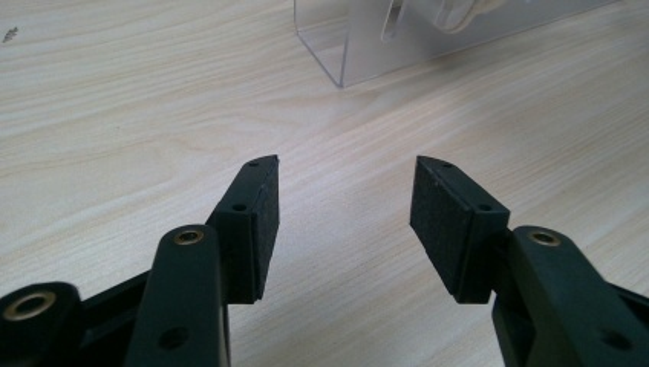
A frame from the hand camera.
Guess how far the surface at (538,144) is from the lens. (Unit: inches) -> 7.8 in.
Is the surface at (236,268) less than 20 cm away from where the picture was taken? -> Yes.
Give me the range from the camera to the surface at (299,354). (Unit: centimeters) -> 13.0 cm.
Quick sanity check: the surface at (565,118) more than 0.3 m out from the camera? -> No.
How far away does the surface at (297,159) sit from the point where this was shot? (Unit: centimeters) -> 17.7 cm.
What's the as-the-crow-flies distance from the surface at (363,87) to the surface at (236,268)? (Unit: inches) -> 6.3 in.
